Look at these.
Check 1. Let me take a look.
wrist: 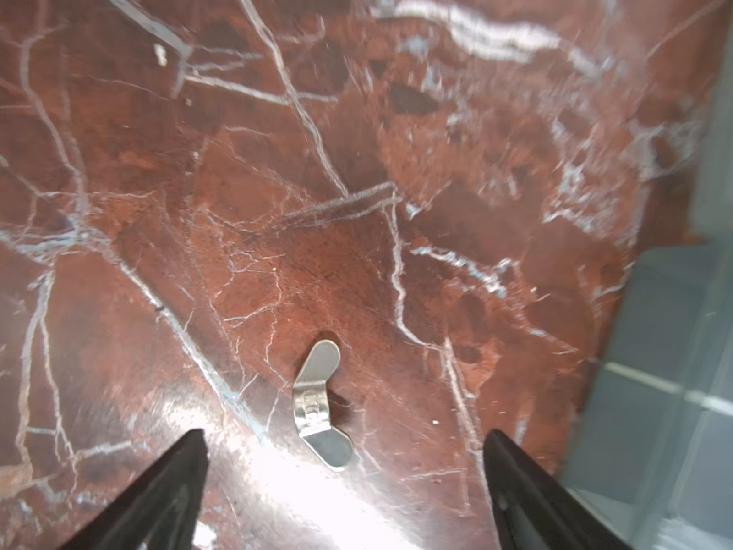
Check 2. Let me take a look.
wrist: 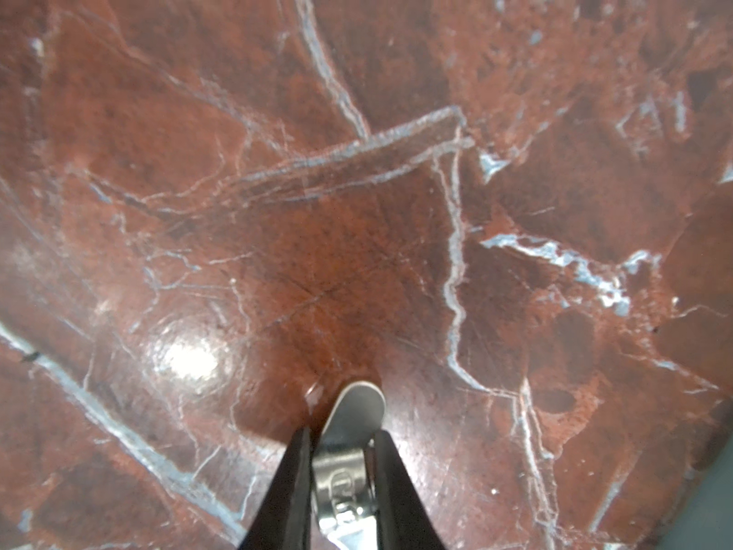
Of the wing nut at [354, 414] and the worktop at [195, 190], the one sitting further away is the wing nut.
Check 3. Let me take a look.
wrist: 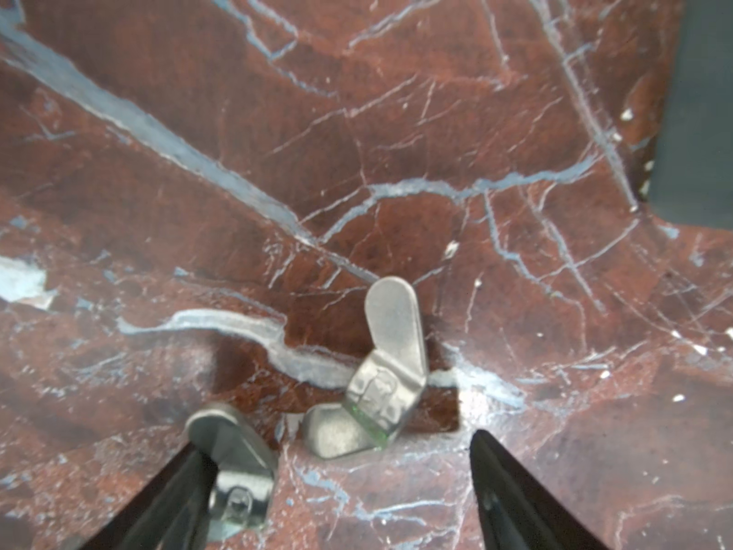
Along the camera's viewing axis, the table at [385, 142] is 8.3 centimeters out.
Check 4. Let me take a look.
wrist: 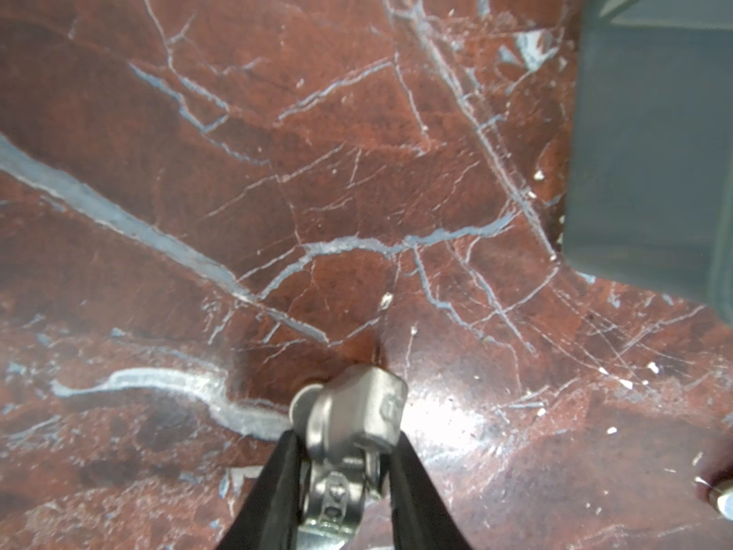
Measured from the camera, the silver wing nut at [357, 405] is 8.3 centimeters away.
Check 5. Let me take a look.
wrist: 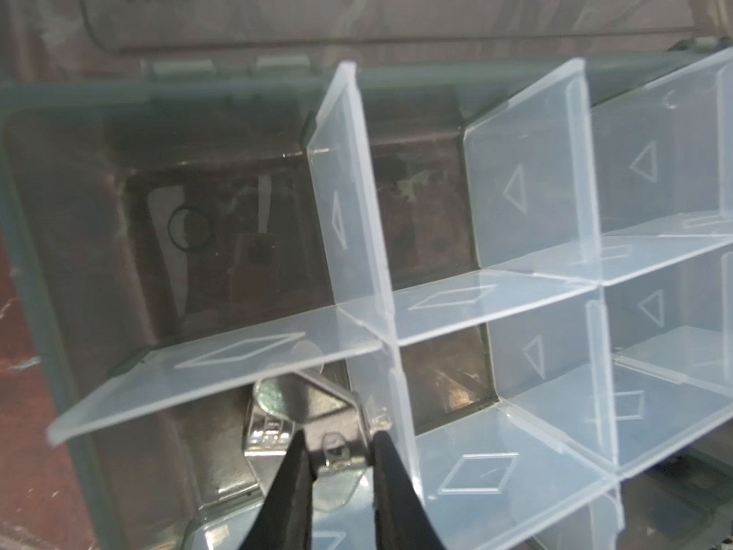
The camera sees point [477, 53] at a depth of 14.6 centimeters.
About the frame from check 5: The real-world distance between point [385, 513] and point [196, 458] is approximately 8.6 centimeters.
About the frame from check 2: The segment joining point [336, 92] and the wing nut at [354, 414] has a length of 8.4 centimeters.
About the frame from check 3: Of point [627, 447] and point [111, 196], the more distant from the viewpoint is point [627, 447].
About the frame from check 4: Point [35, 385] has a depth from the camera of 8.0 centimeters.
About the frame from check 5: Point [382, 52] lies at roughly 13.1 centimeters from the camera.
